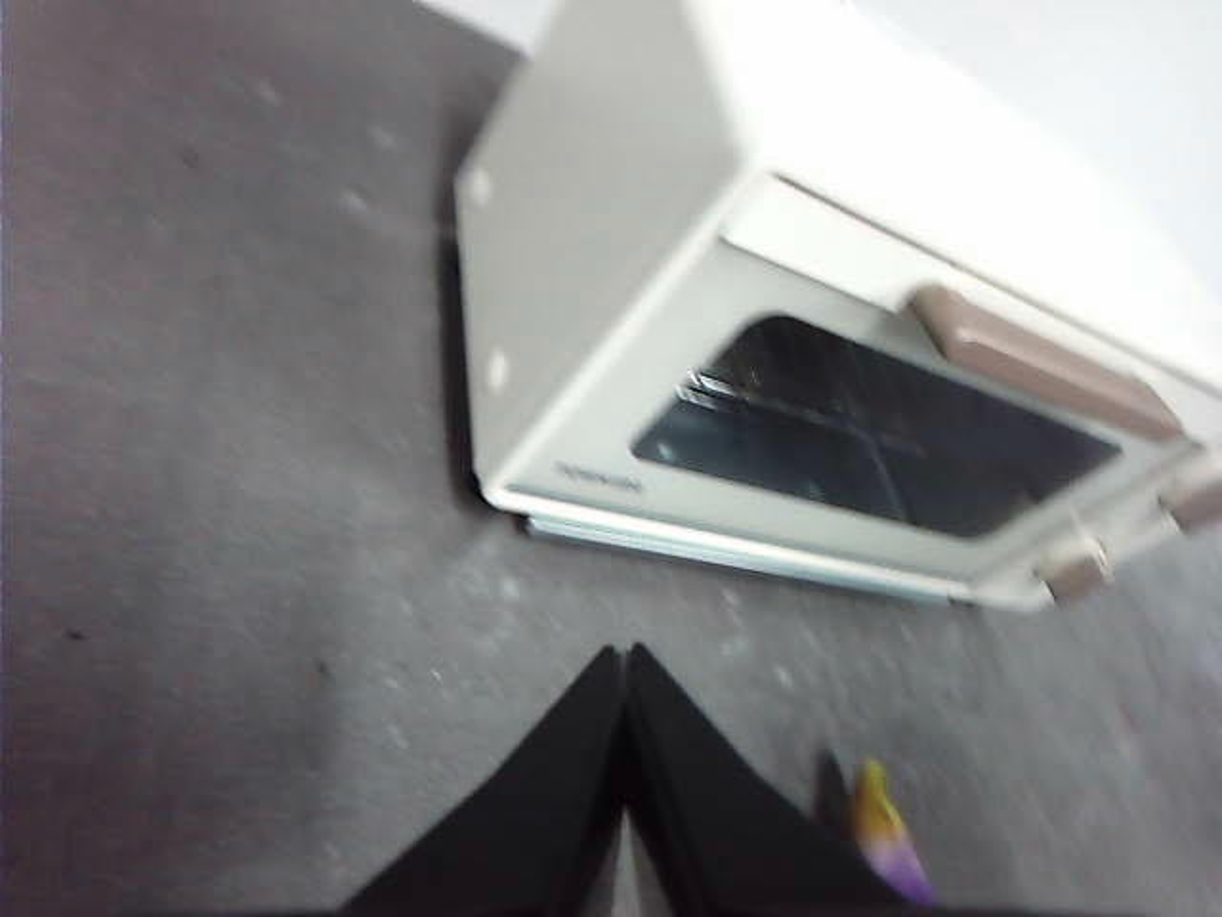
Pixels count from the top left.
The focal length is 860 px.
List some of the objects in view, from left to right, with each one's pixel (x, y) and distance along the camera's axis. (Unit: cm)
- white toaster oven: [758, 285], 27.7 cm
- yellow and purple object: [879, 830], 36.2 cm

